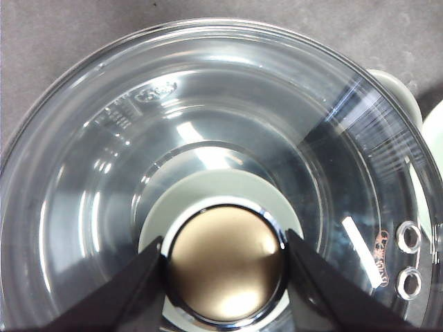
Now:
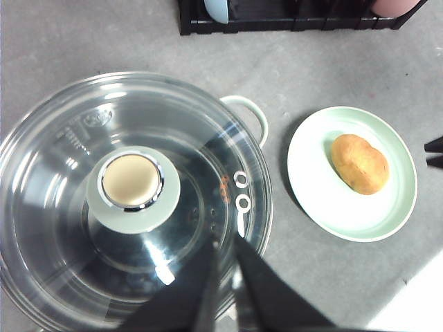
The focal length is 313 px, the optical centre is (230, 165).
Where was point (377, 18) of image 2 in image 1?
out of view
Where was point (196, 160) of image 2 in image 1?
[286, 153]
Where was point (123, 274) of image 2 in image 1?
hidden
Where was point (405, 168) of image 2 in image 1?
out of view
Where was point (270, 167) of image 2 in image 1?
hidden
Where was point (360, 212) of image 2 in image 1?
out of view
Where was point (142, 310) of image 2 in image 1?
on the gripper
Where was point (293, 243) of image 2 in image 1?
hidden
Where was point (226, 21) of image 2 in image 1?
out of view
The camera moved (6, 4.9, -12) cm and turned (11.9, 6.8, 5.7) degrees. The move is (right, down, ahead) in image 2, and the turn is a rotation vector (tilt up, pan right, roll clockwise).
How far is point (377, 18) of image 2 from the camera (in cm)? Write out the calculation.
Same point in image 1: out of view, so can't triangulate
Estimated depth ≈ 55.5 cm
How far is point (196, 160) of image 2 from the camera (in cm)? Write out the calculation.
Same point in image 1: (286, 153)
Lens distortion: small
Without the rotation = (286, 153) rotated by (-11.9, -6.8, -5.7) degrees = (250, 215)
Shift in y = 215 - 160 = 55 px
Pixels from centre = 215 - 165 = 50 px
Depth = (focal length * move down - pixels from centre * move ahead) / shift = (313 * 4.9 - 50 * (-12)) / 55 = (1533.7 - (-600)) / 55 = 2133.7 / 55 = 38.8 cm
